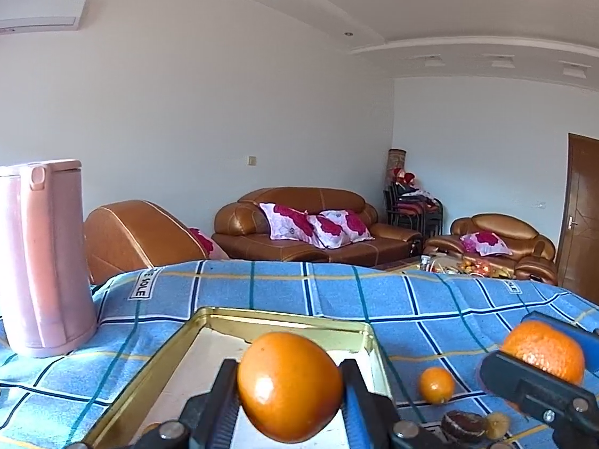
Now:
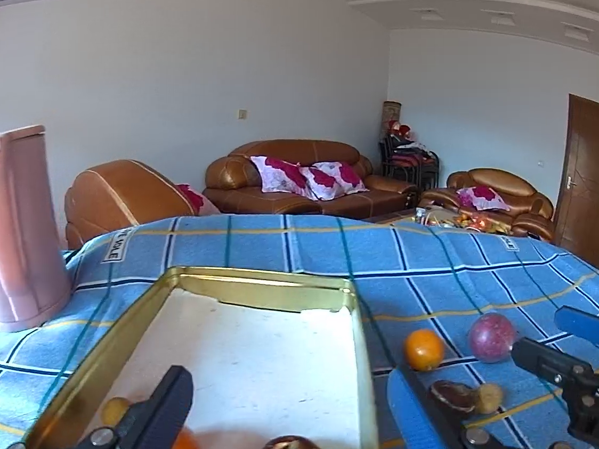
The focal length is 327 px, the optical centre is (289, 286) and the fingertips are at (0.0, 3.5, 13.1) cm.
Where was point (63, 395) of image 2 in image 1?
[107, 417]
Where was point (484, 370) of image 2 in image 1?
[491, 402]
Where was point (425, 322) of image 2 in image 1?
[435, 361]
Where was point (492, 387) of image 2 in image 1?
[499, 415]
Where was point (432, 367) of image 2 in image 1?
[445, 400]
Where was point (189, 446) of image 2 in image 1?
out of view
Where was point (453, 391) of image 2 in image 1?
[464, 419]
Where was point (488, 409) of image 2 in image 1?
[496, 434]
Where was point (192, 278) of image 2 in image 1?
[221, 318]
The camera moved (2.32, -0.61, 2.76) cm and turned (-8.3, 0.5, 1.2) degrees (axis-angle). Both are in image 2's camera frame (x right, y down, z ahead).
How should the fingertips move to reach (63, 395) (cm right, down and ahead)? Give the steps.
In image 1: (107, 417)
Lens distortion: too large to triangulate
Depth ≈ 16.3 cm
Right of the camera ≈ -14.4 cm
Down from the camera ≈ 7.0 cm
Offset = (right, down, depth) - fingertips = (-14.4, 7.0, 16.3) - (0.0, 3.5, 13.1) = (-14.4, 3.5, 3.2) cm
Would the fingertips close on that exact spot? no
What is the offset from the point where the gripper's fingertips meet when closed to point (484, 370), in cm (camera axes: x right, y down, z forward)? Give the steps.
In image 1: (491, 402)
Lens distortion: too large to triangulate
Depth ≈ 26.7 cm
Right of the camera ≈ 18.9 cm
Down from the camera ≈ 8.2 cm
Offset = (right, down, depth) - fingertips = (18.9, 8.2, 26.7) - (0.0, 3.5, 13.1) = (18.9, 4.7, 13.6) cm
Would the fingertips close on that exact spot? no
